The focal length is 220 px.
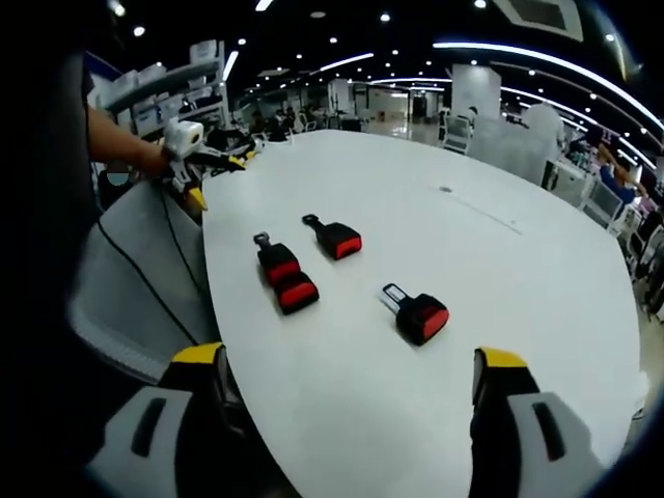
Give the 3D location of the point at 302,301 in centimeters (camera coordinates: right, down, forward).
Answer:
(-4.4, 5.6, 25.7)

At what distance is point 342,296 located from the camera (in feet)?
0.92

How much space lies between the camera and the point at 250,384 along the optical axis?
7.36 inches

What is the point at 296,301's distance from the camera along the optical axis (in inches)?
9.96

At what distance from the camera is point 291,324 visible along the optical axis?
0.25m

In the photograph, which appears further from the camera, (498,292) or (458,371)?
(498,292)

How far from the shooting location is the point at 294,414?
164 millimetres

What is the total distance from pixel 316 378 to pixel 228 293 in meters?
0.18

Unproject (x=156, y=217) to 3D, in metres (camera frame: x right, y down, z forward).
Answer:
(-0.335, -0.068, 0.294)

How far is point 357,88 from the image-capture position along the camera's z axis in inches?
192.30

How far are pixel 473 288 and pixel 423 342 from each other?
12.6 cm

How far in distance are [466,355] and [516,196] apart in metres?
0.65

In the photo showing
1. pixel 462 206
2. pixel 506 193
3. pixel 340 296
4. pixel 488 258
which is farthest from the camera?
pixel 506 193

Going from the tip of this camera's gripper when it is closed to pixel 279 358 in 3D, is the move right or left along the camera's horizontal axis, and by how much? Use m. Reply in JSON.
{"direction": "left", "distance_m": 0.069}

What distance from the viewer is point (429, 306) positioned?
0.735 feet

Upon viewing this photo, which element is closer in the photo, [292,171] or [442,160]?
[292,171]

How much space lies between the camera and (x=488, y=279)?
0.28m

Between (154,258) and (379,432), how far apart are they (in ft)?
1.16

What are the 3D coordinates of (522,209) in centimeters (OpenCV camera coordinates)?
(54.0, -13.4, 47.2)

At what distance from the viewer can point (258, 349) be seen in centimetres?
22.2

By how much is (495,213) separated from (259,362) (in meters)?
0.58

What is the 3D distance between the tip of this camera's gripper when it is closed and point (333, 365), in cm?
9.7

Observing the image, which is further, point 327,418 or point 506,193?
point 506,193

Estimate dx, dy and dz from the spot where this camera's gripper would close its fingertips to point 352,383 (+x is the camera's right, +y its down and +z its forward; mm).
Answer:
(9, 65, 64)

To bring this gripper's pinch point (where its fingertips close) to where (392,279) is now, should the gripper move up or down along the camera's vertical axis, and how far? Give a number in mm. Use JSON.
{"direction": "up", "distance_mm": 27}

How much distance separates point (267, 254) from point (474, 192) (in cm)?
59.1

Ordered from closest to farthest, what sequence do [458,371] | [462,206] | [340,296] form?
[458,371]
[340,296]
[462,206]
